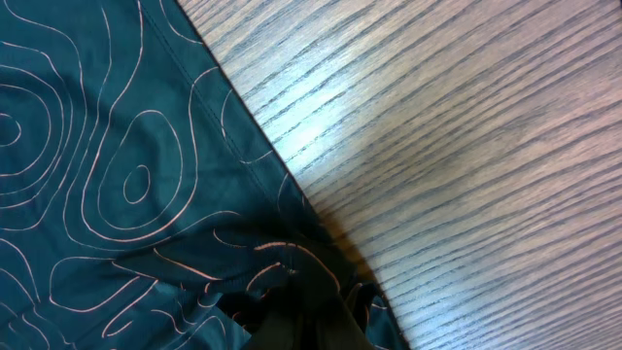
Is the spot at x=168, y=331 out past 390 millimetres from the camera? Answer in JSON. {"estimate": false}
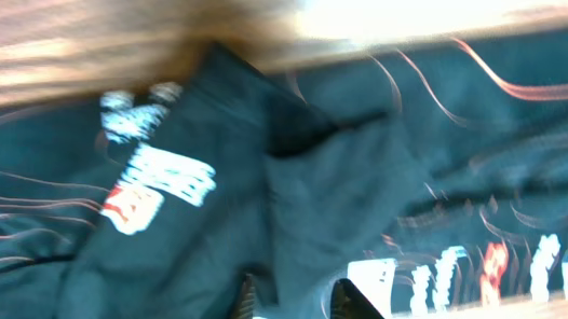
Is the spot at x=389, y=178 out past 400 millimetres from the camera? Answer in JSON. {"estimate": false}
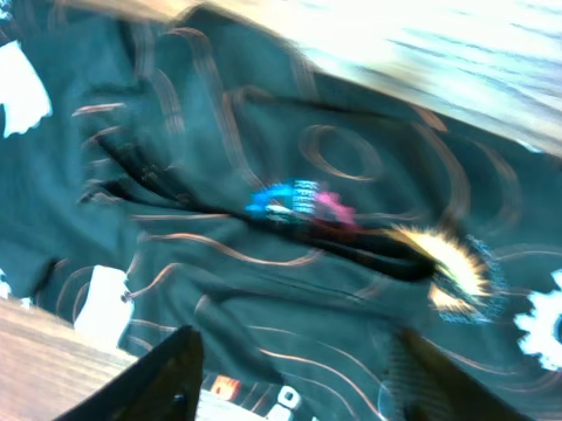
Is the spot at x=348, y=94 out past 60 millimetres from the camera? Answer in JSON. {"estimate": true}
